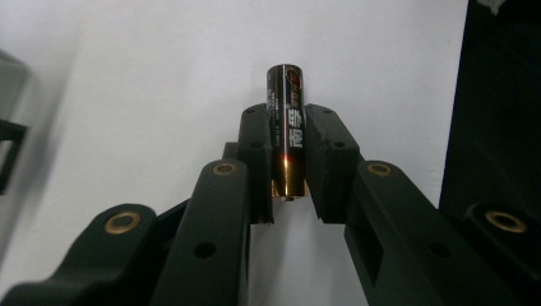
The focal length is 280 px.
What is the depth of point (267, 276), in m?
0.109
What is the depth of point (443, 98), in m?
0.126
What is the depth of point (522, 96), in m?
0.160
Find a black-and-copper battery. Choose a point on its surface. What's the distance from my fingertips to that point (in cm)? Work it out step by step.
Where the fingertips would meet: pixel (282, 141), depth ≈ 10.8 cm
Black-and-copper battery: pixel (285, 74), depth ≈ 10.3 cm
Ahead = object depth - fingertip depth = 10.3 - 10.8 = -0.5 cm
Right of the fingertips ≈ 0.1 cm
Down from the fingertips ≈ -2.5 cm
Total distance = sqrt(ahead^2 + right^2 + down^2) = sqrt((-0.5)^2 + 0.1^2 + (-2.5)^2) = 2.6 cm
